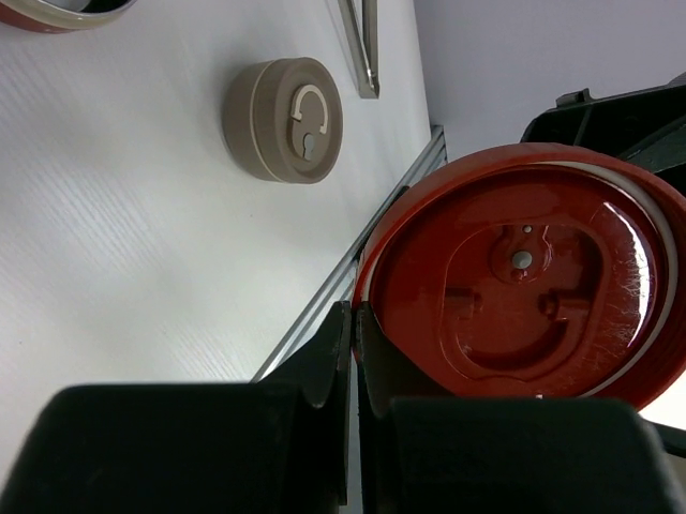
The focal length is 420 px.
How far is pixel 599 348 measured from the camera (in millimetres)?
157

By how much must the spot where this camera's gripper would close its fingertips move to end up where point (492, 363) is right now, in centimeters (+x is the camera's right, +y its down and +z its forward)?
(5.5, 2.2, 1.4)

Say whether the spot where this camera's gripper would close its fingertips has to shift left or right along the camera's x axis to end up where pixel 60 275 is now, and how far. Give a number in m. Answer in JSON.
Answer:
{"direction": "left", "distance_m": 0.197}

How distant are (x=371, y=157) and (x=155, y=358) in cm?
42.0

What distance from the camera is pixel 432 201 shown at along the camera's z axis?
0.139 meters

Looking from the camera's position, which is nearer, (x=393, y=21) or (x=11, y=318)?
(x=11, y=318)

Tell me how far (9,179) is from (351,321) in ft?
0.820

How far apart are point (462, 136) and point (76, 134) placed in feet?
2.474

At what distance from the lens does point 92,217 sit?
29.5cm

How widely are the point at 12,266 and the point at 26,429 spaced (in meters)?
0.112

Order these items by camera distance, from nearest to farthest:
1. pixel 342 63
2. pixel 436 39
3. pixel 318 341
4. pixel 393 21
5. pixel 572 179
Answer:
pixel 318 341 < pixel 572 179 < pixel 342 63 < pixel 393 21 < pixel 436 39

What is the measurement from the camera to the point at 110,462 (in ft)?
0.103

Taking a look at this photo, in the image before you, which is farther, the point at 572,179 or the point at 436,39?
the point at 436,39

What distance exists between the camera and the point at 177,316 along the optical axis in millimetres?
370

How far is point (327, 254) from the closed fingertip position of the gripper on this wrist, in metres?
0.421

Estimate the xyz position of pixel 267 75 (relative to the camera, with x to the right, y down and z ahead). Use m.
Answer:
(-0.070, -0.158, 0.361)

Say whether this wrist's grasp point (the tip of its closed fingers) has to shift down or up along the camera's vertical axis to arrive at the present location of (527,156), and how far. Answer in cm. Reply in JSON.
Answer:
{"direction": "up", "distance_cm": 4.9}

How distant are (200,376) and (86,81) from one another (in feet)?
0.874

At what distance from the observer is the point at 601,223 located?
5.53 inches

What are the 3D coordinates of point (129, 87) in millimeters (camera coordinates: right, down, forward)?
(-161, -126, 305)

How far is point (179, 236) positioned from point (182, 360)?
115mm

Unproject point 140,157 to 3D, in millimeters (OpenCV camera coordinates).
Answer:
(-160, -77, 321)

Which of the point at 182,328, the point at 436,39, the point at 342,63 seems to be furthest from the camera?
the point at 436,39

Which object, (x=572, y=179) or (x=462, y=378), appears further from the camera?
(x=462, y=378)

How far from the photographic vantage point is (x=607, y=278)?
0.147 metres

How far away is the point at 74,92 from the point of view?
27.4 centimetres

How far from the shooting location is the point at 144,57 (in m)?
0.312
